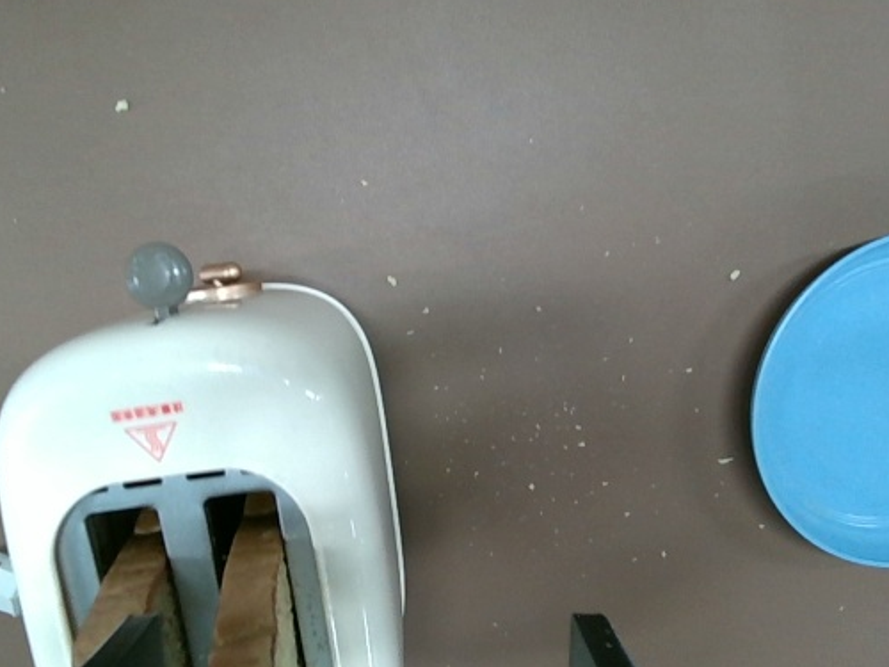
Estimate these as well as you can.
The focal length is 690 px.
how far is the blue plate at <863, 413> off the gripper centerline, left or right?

The side-to-side move that centers the gripper on the blue plate at <863, 413> is 27.7 cm to the right.

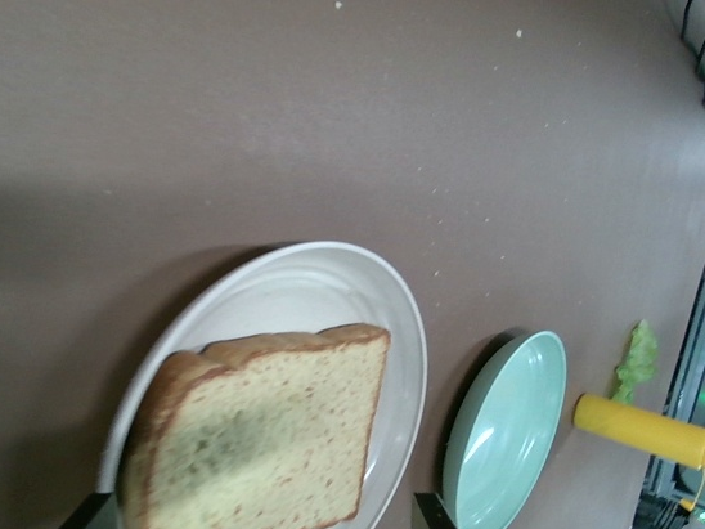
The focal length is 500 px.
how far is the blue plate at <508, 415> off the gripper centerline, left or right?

The side-to-side move that centers the gripper on the blue plate at <508, 415> is 21.4 cm to the right.

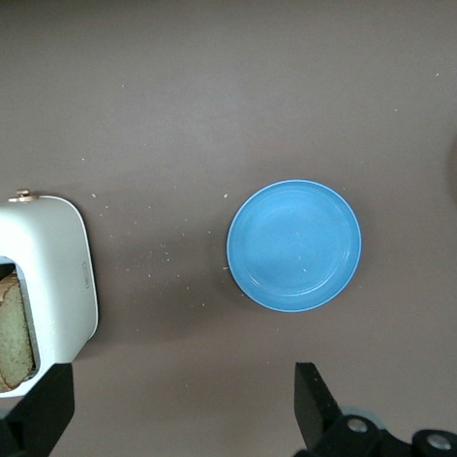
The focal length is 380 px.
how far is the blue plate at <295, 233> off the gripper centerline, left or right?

The side-to-side move that centers the gripper on the blue plate at <295, 233> is 14.0 cm to the right.

